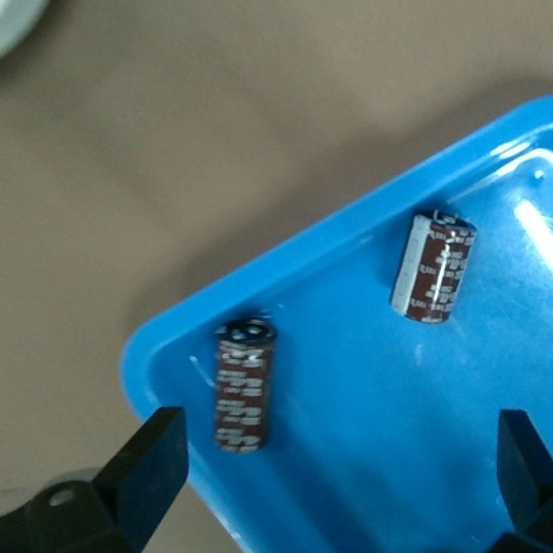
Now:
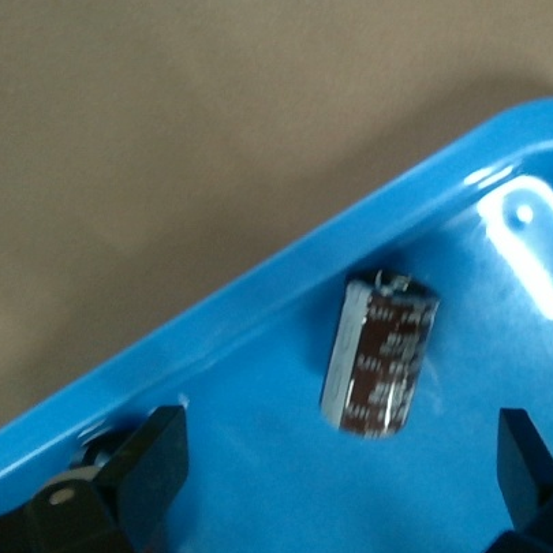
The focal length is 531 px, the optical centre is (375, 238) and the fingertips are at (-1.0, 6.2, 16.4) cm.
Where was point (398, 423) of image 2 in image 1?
[445, 314]
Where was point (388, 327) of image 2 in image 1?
[442, 245]
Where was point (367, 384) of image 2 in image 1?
[425, 284]
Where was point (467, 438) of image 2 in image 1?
[492, 339]
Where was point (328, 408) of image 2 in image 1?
[396, 302]
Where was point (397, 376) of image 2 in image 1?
[446, 280]
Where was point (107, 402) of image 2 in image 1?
[231, 300]
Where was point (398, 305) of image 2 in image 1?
[449, 231]
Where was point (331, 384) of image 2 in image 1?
[399, 285]
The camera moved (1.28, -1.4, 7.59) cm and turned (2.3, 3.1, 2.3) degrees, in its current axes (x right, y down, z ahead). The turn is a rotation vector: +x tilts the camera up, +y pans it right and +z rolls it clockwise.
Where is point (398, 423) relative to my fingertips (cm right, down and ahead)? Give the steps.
Same point in image 1: (445, 314)
Lens distortion: small
Corrected for the turn = (445, 314) rotated by (-2.3, -3.1, -2.3) degrees = (420, 333)
Parallax in y = 333 - 423 = -90 px
Pixels from centre = 333 - 238 = 95 px
Depth = (focal length × move down - pixels from centre × move ahead) / parallax = (531 × (-1.4) - 95 × 7.59) / (-90) = (-743.4 - 721.05) / (-90) = -1464.45 / (-90) = 16.3 cm
Right of the camera = (x - centre x) × depth / focal length = (398 - 375) × 16.3 / 531 = 0.7 cm
Down from the camera = (y - centre y) × depth / focal length = (423 - 238) × 16.3 / 531 = 5.7 cm
Offset = (right, down, depth) - fingertips = (0.7, 5.7, 16.3) - (-1.0, 6.2, 16.4) = (1.7, -0.5, -0.1) cm
Between the fingers? yes
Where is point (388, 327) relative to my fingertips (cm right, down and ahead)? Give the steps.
Same point in image 1: (442, 245)
Lens distortion: small
Corrected for the turn = (442, 245) rotated by (-2.3, -3.1, -2.3) degrees = (414, 264)
Parallax in y = 264 - 327 = -63 px
Pixels from centre = 264 - 238 = 26 px
Depth = (focal length × move down - pixels from centre × move ahead) / parallax = (531 × (-1.4) - 26 × 7.59) / (-63) = (-743.4 - 197.34) / (-63) = -940.74 / (-63) = 14.9 cm
Right of the camera = (x - centre x) × depth / focal length = (388 - 375) × 14.9 / 531 = 0.4 cm
Down from the camera = (y - centre y) × depth / focal length = (327 - 238) × 14.9 / 531 = 2.5 cm
Offset = (right, down, depth) - fingertips = (0.4, 2.5, 14.9) - (-1.0, 6.2, 16.4) = (1.4, -3.7, -1.5) cm
Between the fingers? no
